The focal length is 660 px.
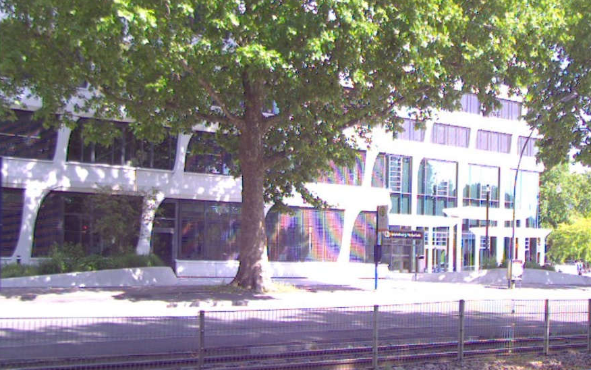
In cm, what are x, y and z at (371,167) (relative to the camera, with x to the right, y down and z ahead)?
(466, -100, 4064)

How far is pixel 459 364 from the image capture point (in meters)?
8.79

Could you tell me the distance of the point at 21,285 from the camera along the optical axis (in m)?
22.1

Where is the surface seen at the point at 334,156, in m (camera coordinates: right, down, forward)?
(1.46, -0.97, 24.55)

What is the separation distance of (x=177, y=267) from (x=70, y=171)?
6.81m

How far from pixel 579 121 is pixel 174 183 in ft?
72.8

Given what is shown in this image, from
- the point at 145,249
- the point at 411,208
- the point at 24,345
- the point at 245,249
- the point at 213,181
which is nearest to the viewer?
the point at 24,345

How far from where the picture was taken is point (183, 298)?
67.8 feet

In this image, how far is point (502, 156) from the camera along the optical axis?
7079cm

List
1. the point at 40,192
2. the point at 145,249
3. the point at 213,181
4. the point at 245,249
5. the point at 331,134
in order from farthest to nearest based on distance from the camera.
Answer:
the point at 213,181 → the point at 40,192 → the point at 145,249 → the point at 331,134 → the point at 245,249

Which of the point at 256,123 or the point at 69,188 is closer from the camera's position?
the point at 256,123

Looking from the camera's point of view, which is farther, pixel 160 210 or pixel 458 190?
pixel 458 190

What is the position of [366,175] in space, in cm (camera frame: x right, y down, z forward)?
(436, -53, 4044)

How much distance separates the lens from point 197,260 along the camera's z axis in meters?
35.4

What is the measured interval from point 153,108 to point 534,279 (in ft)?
67.7

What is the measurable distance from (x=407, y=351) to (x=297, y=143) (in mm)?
13503

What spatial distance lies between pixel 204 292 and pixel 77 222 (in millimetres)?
13600

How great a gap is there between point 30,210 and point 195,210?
8052mm

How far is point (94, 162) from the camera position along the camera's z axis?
110ft

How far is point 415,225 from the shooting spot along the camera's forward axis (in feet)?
206

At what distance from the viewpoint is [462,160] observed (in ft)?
224

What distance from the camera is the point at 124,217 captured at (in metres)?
28.0

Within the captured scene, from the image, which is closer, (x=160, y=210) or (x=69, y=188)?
(x=160, y=210)
